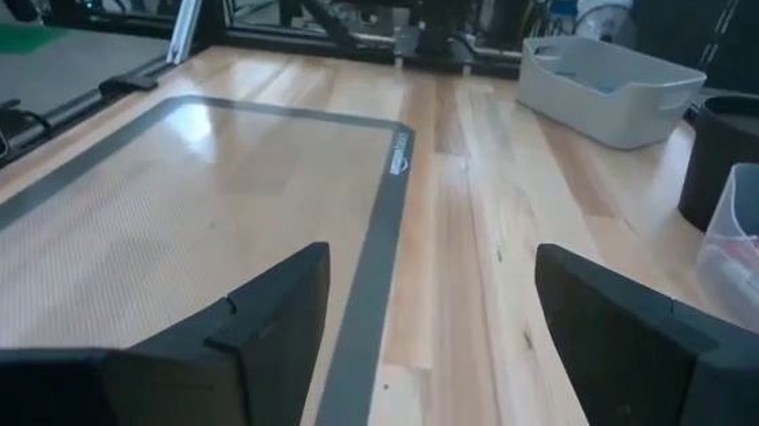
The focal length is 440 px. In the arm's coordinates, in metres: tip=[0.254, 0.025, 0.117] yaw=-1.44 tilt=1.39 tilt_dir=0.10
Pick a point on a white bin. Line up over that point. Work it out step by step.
White bin: pixel (743, 287)
Where the gripper would land: below the picture
Gap right in the picture ≈ 0.233 m
Gap up in the picture ≈ 0.124 m
Picture right, in the arm's axes = (cos(yaw), sin(yaw)) = (cos(-1.44), sin(-1.44)) = (0.130, -0.991)
Picture up, in the arm's axes = (-sin(yaw), cos(yaw)) = (0.991, 0.130)
Move = gap right × picture right + gap up × picture up = 0.233 × (0.130, -0.991) + 0.124 × (0.991, 0.130) = (0.153, -0.215) m
Target = tip + move = (0.254, 0.025) + (0.153, -0.215) = (0.407, -0.190) m
Distance to move = √(0.153² + (-0.215)²) = 0.264 m
Lined up to begin with (within 0.02 m)? 0.264 ≥ 0.02, so no
